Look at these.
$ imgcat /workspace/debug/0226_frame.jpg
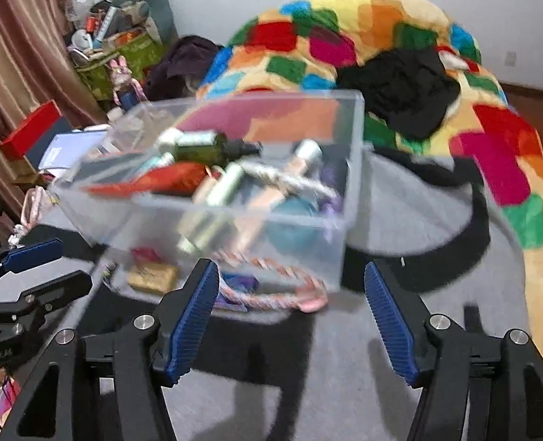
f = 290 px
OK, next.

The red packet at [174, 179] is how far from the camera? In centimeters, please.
23.0 centimetres
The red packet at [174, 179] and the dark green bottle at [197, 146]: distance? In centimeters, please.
6.4 centimetres
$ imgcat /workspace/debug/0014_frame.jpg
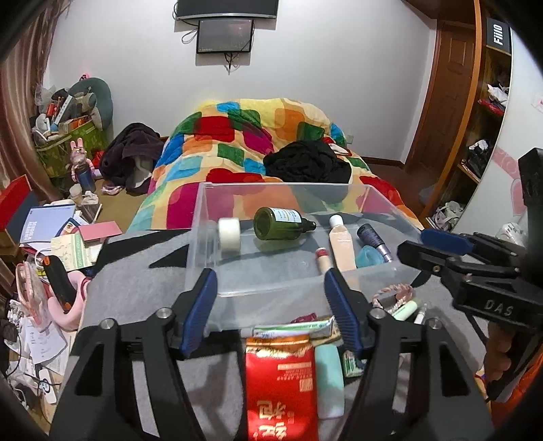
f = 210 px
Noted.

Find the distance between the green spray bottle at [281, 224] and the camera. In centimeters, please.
25.0 centimetres
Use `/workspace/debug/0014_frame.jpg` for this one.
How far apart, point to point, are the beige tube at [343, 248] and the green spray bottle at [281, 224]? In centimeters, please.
9.1 centimetres
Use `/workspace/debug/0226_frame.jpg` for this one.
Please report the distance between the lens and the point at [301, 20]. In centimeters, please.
69.6 centimetres
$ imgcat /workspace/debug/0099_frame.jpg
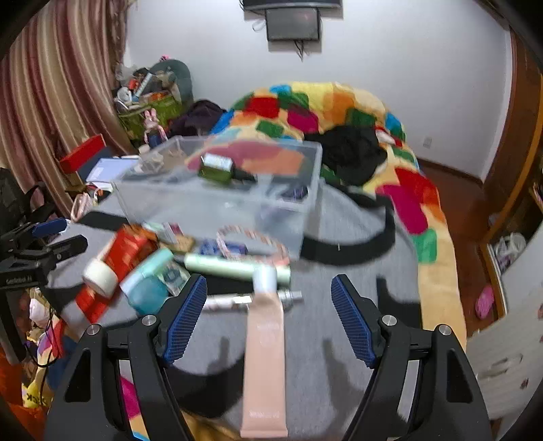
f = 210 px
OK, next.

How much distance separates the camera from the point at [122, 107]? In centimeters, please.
138.1 centimetres
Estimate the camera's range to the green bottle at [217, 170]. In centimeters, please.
30.7 centimetres
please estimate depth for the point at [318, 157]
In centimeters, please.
25.1 centimetres
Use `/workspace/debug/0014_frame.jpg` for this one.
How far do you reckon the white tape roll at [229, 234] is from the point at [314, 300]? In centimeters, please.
11.9 centimetres
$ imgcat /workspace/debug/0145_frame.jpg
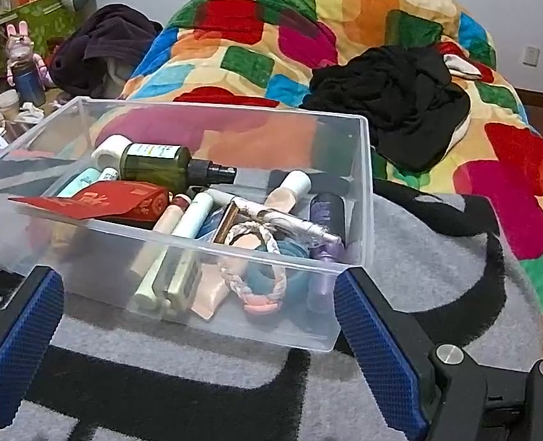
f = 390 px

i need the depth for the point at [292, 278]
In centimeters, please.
17.9 centimetres
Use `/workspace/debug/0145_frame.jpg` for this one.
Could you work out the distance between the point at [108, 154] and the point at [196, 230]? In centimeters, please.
11.3 centimetres
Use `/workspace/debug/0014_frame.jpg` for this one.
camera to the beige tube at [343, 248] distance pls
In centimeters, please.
26.7 centimetres
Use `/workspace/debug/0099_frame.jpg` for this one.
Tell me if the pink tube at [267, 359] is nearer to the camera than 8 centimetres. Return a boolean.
false
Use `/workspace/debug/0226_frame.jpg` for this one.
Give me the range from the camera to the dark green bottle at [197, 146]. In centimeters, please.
28.0 centimetres
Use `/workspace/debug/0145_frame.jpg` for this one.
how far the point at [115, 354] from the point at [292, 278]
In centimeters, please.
11.3 centimetres
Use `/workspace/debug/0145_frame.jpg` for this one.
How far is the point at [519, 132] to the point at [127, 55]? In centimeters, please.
90.9 centimetres
